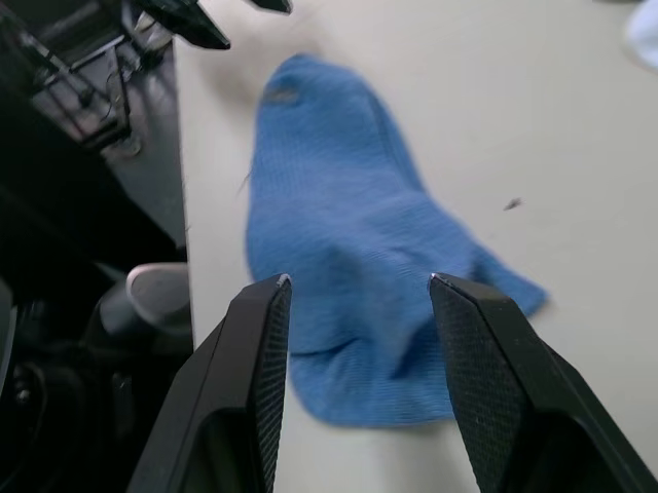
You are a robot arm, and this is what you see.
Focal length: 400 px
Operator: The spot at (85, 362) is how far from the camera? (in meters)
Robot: 0.294
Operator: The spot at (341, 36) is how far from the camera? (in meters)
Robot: 0.294
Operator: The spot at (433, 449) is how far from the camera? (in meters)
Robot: 0.135
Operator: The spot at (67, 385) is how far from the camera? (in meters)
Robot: 0.266
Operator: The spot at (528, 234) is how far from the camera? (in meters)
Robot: 0.165
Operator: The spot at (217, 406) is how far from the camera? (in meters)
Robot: 0.057
